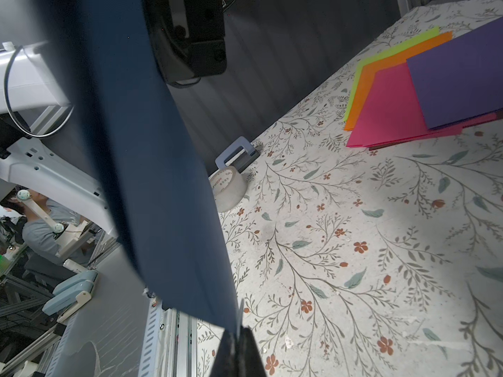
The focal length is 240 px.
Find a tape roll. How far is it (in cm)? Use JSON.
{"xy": [228, 183], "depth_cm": 51.6}
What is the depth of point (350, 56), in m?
0.656
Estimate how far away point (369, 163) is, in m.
0.365
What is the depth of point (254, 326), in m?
0.317
